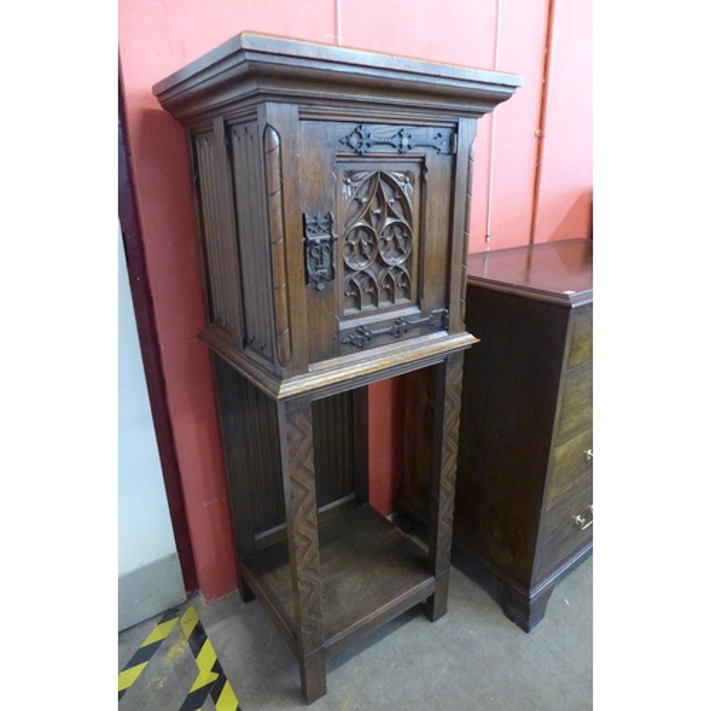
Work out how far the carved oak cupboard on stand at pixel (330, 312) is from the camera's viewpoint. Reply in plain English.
About 4.1 feet.

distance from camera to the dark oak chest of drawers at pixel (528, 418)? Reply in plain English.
The dark oak chest of drawers at pixel (528, 418) sits about 5.2 feet away.

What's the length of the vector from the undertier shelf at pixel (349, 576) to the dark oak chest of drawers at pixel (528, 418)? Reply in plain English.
2.0 feet or so.

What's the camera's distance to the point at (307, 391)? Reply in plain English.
About 4.1 feet from the camera.

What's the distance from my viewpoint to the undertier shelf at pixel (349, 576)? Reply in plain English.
Around 5.5 feet.

